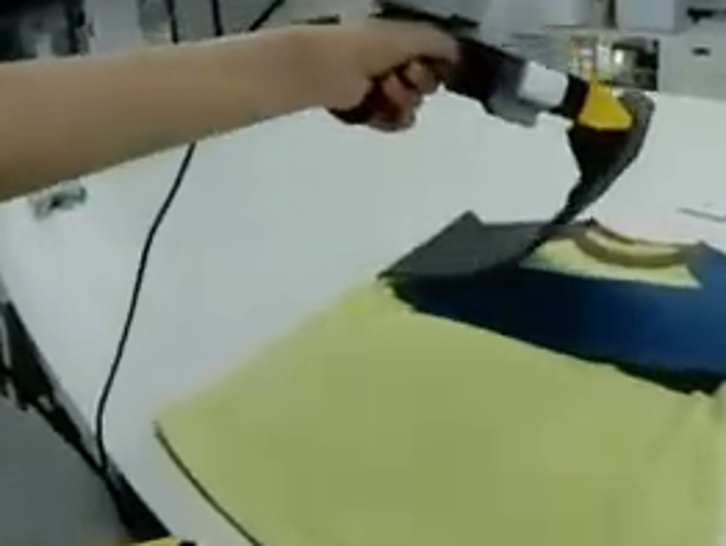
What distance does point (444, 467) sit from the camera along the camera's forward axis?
32.8 cm

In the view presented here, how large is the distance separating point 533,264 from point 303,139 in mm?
723

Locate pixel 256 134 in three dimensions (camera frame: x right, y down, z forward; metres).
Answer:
(-0.247, -0.300, 1.265)

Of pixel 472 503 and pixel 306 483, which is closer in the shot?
pixel 472 503

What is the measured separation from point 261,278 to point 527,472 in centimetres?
37.5

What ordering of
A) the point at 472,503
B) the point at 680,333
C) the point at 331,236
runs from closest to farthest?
the point at 472,503 < the point at 680,333 < the point at 331,236

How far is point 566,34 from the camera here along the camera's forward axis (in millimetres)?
2458

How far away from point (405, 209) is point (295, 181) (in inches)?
9.90

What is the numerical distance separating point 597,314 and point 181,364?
0.35 m

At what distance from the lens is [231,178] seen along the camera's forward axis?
0.97 metres

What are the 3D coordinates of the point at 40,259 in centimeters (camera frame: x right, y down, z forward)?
(-53.1, -2.5, 84.4)

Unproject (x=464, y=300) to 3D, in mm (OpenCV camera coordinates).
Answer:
(84, 23, 482)

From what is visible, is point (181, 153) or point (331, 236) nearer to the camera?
point (331, 236)

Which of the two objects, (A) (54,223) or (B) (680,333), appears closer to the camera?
(B) (680,333)

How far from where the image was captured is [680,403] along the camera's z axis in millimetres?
321

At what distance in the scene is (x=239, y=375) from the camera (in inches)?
17.93

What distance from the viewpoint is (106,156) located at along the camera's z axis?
286 millimetres

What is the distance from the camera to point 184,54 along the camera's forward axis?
0.29 meters

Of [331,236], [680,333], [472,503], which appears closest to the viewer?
[472,503]

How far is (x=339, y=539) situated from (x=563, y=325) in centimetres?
23.5

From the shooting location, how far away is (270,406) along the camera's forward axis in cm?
41.3

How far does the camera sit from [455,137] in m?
0.95

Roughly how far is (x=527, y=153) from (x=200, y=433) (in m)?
0.62
